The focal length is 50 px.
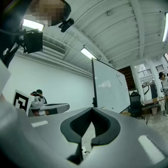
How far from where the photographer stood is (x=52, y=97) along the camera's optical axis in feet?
6.342

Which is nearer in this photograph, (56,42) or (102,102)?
(102,102)

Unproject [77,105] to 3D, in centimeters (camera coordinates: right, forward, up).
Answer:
(-34.5, 257.1, -115.0)

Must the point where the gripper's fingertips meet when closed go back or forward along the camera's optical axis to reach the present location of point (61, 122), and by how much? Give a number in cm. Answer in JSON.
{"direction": "back", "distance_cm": 5.9}

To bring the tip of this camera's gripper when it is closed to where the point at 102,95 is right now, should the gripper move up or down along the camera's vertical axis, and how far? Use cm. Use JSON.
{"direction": "down", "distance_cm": 9.6}

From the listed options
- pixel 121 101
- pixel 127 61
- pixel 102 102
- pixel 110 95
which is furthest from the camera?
pixel 127 61

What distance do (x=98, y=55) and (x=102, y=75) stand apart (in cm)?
181.7

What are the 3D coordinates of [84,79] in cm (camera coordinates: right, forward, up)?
(0.7, 338.0, 32.5)

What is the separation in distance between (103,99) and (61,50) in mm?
2053

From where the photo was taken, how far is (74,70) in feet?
9.652

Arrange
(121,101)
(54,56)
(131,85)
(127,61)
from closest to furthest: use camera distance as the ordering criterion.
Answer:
1. (121,101)
2. (54,56)
3. (127,61)
4. (131,85)

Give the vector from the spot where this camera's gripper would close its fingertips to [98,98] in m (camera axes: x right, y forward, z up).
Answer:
(0.146, 0.418, -0.117)

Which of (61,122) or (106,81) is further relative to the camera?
(106,81)

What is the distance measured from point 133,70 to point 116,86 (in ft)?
8.986

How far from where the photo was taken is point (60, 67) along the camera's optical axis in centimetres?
230.8

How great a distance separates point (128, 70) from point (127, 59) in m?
0.974

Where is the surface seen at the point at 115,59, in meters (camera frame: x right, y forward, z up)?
(1.576, 2.106, 1.275)

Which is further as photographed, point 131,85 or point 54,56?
point 131,85

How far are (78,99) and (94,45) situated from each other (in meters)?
2.608

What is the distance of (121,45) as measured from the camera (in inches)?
50.10

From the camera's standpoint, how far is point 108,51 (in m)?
1.699

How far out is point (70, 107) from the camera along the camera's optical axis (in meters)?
2.328

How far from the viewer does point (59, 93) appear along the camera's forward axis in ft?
7.144

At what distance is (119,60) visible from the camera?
2.077m

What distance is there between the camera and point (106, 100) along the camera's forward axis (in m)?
0.576

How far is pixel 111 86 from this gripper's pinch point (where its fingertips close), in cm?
74.1

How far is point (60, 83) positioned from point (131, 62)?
3815 mm
